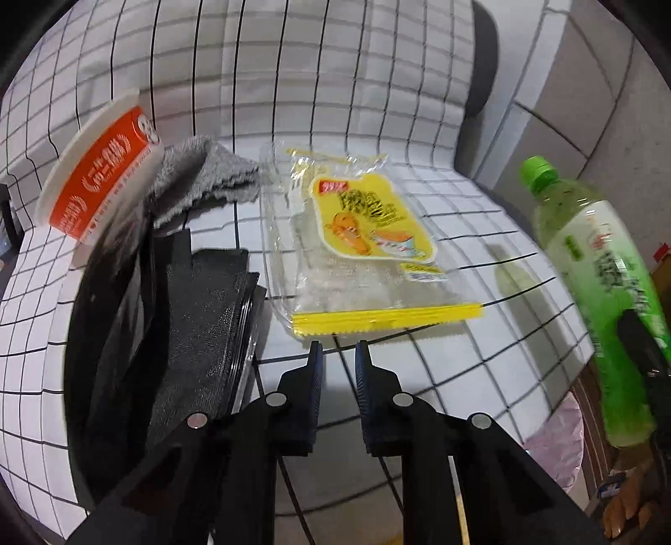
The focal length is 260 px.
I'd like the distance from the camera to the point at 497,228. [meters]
0.267 m
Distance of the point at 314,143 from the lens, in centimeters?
28.0 cm
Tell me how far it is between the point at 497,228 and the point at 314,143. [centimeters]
24.5 cm
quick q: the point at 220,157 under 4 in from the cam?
no
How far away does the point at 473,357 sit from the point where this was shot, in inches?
6.3 in
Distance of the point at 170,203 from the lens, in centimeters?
17.6 cm
